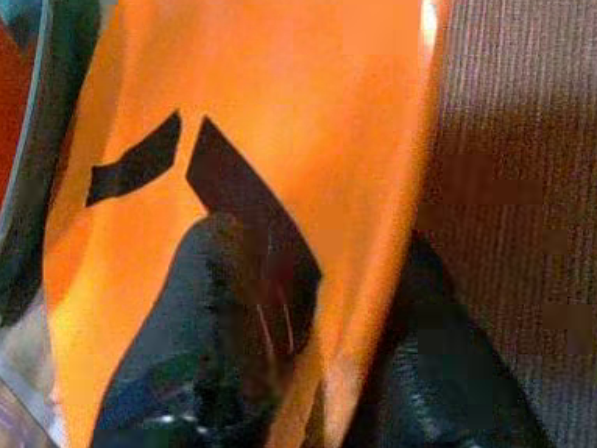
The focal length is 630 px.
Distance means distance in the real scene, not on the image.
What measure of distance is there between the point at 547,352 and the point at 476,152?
0.037m

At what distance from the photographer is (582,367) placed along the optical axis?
9.8cm

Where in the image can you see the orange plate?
(261, 8)

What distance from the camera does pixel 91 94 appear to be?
0.237m

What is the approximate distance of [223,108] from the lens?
0.439ft

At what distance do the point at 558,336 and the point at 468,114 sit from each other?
0.043 metres

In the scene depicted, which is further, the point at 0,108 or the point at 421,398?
the point at 0,108

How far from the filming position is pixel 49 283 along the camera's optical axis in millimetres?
232

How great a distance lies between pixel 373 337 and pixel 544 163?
0.057m

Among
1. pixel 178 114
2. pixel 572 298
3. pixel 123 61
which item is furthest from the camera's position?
pixel 123 61

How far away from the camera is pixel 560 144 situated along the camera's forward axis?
10.8 centimetres

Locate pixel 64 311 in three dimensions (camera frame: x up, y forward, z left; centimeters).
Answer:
(-3.0, 21.3, 8.0)

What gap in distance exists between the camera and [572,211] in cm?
10.4

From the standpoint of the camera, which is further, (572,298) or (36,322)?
(36,322)

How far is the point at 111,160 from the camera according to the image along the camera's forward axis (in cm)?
21.1

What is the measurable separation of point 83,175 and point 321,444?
186 mm

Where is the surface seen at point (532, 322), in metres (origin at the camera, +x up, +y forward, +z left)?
(-0.015, 0.104, -0.037)

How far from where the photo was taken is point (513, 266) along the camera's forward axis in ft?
0.357
